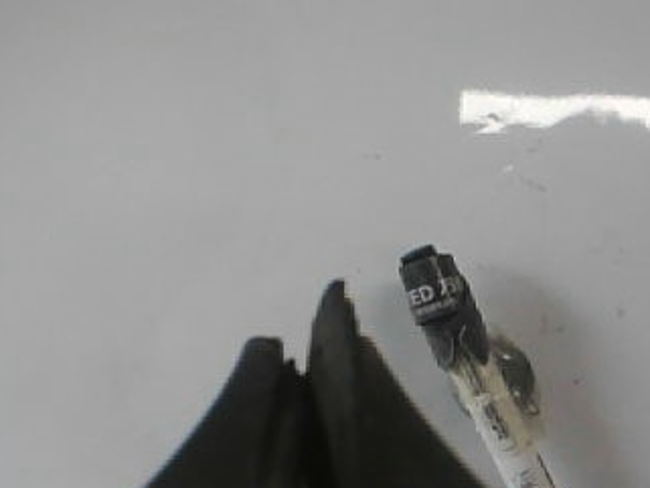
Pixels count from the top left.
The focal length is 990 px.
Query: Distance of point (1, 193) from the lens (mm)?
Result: Approximately 378 millimeters.
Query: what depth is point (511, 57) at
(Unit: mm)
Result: Approximately 364 millimeters.
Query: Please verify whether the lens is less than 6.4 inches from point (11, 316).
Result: No.
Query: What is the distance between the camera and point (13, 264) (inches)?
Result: Approximately 15 inches.
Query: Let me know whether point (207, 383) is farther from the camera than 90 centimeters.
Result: No.
